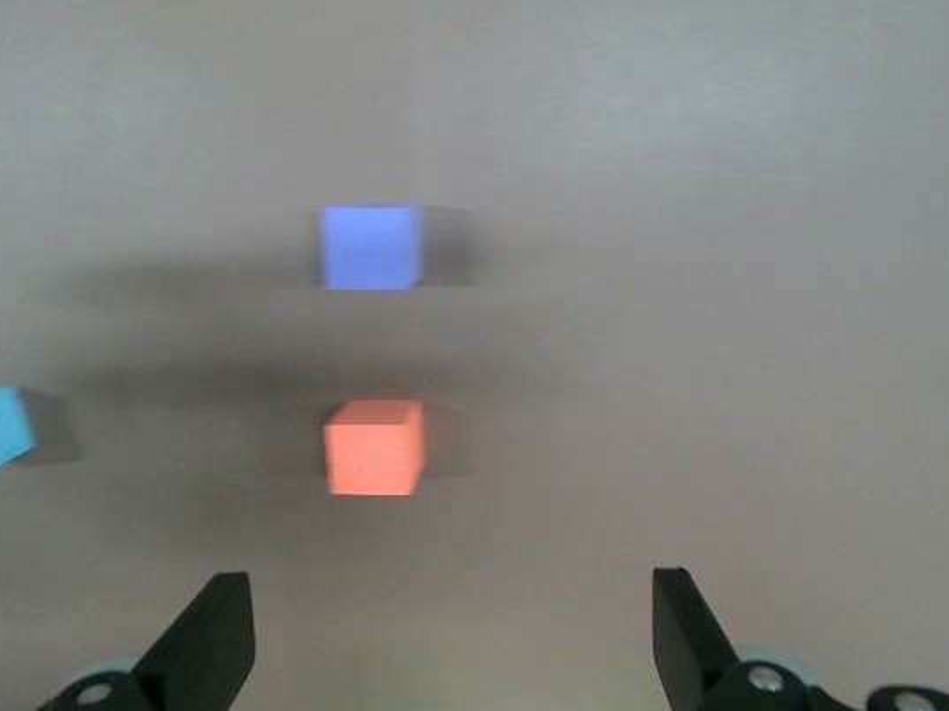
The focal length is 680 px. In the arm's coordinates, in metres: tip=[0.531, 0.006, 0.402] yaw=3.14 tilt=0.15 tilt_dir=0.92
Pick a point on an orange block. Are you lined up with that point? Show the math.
Orange block: at (373, 446)
Where the gripper would land: (523, 294)
Gap right in the image ≈ -0.116 m
Gap up in the image ≈ -0.111 m
Image right, in the arm's axes = (cos(yaw), sin(yaw)) = (cos(3.14), sin(3.14)) = (-1.000, 0.002)
Image up, in the arm's axes = (-sin(yaw), cos(yaw)) = (-0.002, -1.000)
Move = gap right * image right + gap up * image up = -0.116 * (-1.000, 0.002) + (-0.111) * (-0.002, -1.000) = (0.116, 0.111) m
Target = tip + move = (0.531, 0.006) + (0.116, 0.111) = (0.647, 0.117) m
Length of the move = sqrt(0.116^2 + 0.111^2) = 0.161 m
Lined up (within 0.02 m)? 0.161 >= 0.02, so no
